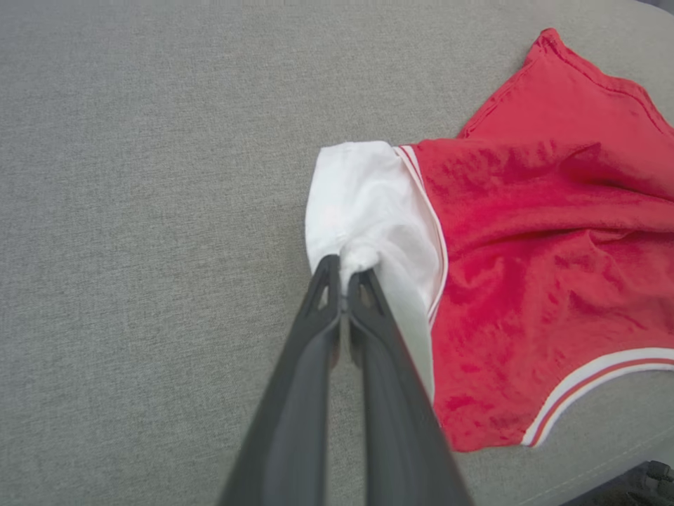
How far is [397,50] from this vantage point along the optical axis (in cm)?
30.9

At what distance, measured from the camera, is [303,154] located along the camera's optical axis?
0.795 feet

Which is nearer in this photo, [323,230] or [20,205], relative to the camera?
[323,230]

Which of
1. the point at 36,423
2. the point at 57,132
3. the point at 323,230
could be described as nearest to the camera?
the point at 323,230

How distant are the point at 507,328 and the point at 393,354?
171mm

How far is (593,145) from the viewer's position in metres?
0.231

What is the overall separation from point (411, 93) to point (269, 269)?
194mm

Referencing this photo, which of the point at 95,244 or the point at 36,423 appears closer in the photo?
the point at 36,423

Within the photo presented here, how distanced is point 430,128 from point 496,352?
172 mm

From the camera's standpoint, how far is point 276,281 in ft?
0.676

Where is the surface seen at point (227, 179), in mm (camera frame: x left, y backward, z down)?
(73, -225, -49)

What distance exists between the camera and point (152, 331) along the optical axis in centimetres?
18.5

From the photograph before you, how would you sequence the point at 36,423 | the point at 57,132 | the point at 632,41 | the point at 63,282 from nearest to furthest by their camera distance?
the point at 36,423 < the point at 63,282 < the point at 57,132 < the point at 632,41

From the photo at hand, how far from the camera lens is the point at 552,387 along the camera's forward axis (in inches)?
8.30

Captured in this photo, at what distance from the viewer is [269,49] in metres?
0.285

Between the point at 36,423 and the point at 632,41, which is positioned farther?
the point at 632,41

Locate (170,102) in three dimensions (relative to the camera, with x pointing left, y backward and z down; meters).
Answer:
(0.123, -0.244, -0.111)

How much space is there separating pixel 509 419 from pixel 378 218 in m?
0.150

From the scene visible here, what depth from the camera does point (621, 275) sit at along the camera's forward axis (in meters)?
0.227

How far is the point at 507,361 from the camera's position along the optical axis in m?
0.208

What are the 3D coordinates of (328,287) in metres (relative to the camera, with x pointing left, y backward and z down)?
(0.002, -0.090, 0.009)

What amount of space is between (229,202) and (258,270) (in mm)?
51

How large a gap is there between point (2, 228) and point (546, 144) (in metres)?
0.350
